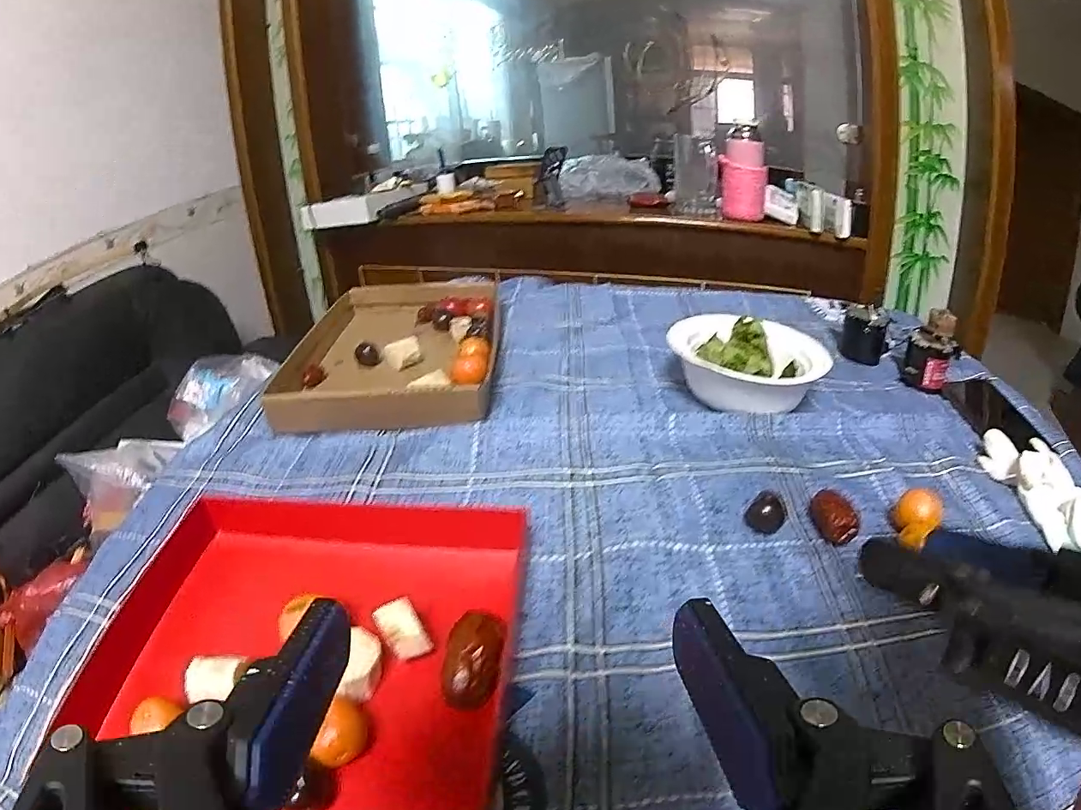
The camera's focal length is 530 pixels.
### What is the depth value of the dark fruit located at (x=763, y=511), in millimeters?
approximately 306 mm

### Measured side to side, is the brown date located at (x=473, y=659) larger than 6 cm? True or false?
false

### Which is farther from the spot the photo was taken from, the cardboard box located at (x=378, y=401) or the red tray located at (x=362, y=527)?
the cardboard box

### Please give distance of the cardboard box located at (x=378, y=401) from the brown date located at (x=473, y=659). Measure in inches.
approximately 10.3 in

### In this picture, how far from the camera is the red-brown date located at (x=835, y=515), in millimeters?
approximately 289 mm

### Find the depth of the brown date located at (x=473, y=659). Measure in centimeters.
approximately 22.7 cm

